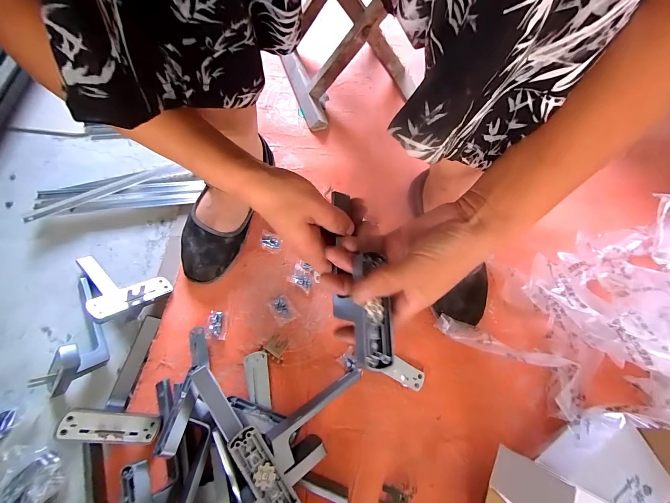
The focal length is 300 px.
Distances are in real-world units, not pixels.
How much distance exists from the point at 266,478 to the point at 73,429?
21.9 centimetres

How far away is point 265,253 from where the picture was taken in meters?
0.482

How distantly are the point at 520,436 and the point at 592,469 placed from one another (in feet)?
0.228

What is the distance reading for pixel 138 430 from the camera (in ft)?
1.199

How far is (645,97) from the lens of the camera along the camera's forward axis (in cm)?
21.1

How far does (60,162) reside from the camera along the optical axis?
0.554 m

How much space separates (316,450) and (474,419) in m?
0.209

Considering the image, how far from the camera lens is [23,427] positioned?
37.2 cm

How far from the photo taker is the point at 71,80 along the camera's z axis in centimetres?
14.8

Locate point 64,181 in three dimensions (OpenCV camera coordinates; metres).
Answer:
(-0.483, -0.124, 0.536)

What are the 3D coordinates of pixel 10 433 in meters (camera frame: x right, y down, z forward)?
(-0.390, 0.218, 0.360)

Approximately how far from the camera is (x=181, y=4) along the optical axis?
190 millimetres

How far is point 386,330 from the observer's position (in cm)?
25.8

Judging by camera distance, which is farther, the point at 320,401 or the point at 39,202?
the point at 39,202

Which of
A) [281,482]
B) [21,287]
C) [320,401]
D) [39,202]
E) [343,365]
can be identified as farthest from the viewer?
[39,202]

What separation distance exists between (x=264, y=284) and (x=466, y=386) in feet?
1.052

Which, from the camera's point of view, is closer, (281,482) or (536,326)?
(281,482)

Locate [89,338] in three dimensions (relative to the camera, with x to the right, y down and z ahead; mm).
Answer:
(-348, 123, 425)

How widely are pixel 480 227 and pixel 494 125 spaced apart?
86 millimetres

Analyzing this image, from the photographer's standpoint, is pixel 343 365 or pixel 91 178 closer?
pixel 343 365

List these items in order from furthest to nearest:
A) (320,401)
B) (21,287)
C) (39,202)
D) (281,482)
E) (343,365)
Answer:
1. (39,202)
2. (21,287)
3. (343,365)
4. (320,401)
5. (281,482)

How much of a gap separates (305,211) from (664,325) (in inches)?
18.00

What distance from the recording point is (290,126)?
588 mm
